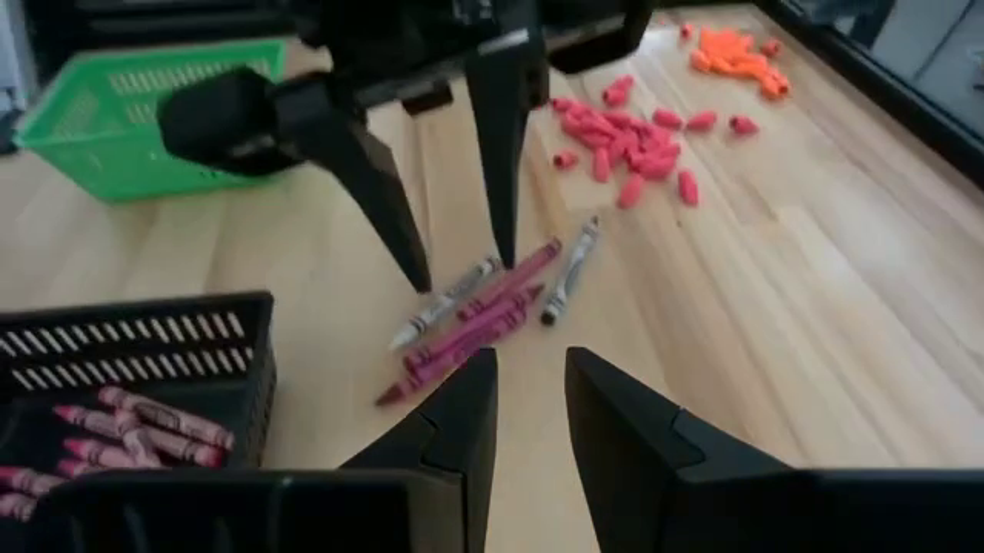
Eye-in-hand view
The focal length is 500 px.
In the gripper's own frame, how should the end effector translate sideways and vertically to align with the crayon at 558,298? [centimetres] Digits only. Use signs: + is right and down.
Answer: (2.9, 5.3)
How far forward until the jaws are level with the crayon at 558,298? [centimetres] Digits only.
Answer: 16.4
